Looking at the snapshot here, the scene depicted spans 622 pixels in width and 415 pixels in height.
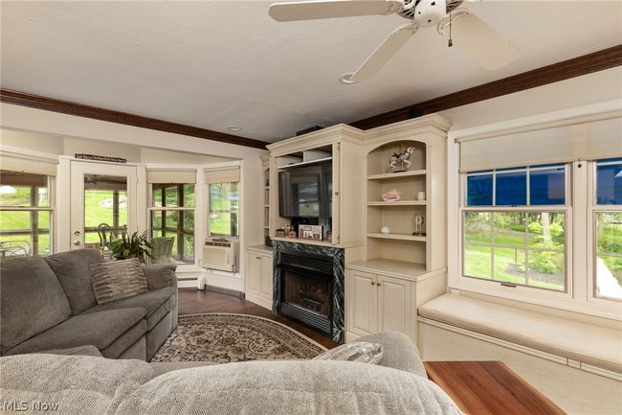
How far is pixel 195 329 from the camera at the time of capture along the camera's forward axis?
3.07m

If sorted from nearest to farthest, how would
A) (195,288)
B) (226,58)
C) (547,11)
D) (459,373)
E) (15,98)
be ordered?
(459,373) < (547,11) < (226,58) < (15,98) < (195,288)

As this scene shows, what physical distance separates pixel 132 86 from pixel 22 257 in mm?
1638

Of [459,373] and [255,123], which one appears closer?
[459,373]

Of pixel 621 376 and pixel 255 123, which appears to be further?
pixel 255 123

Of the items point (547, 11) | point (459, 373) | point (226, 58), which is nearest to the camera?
point (459, 373)

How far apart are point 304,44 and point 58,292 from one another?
2673 mm

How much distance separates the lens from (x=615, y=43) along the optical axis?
1.78 metres

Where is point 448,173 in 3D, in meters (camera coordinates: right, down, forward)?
(1.38, -0.34, 2.67)

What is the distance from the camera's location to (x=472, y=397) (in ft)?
3.55

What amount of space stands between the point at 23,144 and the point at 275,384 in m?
4.60

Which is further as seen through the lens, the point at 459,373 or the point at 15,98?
the point at 15,98

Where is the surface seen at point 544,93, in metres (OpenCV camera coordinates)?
(1.88, -0.91, 2.14)

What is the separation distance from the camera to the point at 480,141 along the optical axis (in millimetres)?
2480

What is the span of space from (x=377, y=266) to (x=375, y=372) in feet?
6.84

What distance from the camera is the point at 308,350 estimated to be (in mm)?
2621

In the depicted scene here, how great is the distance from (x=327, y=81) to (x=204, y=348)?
9.09 feet

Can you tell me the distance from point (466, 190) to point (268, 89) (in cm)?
213

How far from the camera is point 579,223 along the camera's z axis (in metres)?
2.04

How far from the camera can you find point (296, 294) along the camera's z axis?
3398mm

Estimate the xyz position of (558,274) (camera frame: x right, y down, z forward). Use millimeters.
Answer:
(2000, 542, 2154)

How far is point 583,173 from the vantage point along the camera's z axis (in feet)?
6.60

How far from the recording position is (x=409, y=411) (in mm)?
606
